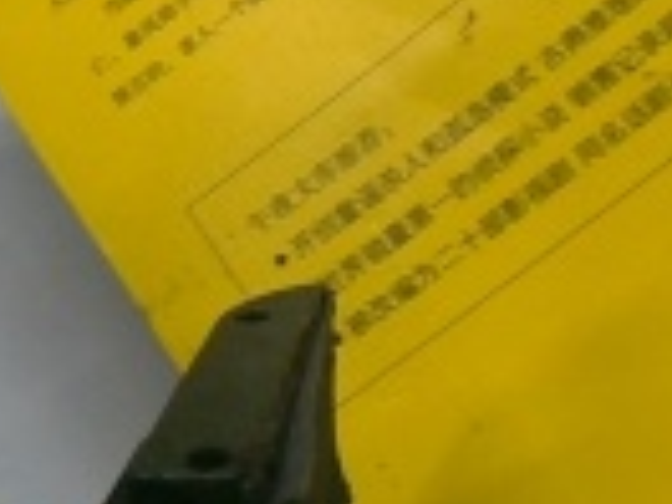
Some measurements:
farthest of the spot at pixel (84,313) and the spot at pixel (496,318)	the spot at pixel (84,313)
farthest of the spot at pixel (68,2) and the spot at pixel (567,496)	the spot at pixel (68,2)
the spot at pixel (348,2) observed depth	15.1 centimeters
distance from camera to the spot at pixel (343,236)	14.8 centimeters
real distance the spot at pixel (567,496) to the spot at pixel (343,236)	4.5 centimeters
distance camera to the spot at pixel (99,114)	15.7 centimeters
